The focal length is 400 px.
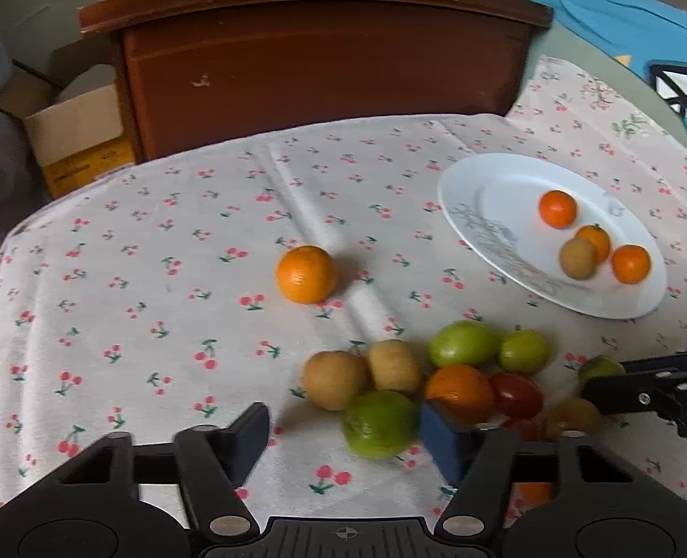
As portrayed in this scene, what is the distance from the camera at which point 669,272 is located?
26.5 cm

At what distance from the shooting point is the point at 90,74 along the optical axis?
0.477 m

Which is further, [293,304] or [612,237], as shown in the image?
[612,237]

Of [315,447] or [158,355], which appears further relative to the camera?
[158,355]

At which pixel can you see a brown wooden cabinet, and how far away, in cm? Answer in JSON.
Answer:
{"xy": [326, 52], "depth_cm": 33.2}

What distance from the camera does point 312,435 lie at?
0.551ft

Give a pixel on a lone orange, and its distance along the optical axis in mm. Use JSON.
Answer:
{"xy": [305, 273], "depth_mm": 210}

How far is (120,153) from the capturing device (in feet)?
1.427

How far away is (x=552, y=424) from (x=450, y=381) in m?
0.056

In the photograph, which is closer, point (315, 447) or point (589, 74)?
point (315, 447)

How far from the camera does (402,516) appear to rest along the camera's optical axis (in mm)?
143

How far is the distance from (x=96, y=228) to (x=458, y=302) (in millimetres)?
272

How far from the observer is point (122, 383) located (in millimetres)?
178

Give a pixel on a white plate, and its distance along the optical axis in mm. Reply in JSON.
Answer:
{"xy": [496, 185], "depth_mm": 324}

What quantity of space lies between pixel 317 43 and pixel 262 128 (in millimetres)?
99

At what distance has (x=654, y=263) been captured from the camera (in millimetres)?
257

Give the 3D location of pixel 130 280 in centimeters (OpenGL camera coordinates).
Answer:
(-13.7, 0.1, -23.1)

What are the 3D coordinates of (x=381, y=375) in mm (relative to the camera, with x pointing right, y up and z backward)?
(17, -43, -174)

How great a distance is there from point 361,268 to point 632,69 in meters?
0.364

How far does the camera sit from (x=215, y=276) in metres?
0.238

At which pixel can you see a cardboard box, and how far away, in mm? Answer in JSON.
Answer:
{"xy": [75, 132], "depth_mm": 373}

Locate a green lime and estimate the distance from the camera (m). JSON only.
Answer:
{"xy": [380, 423], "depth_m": 0.150}
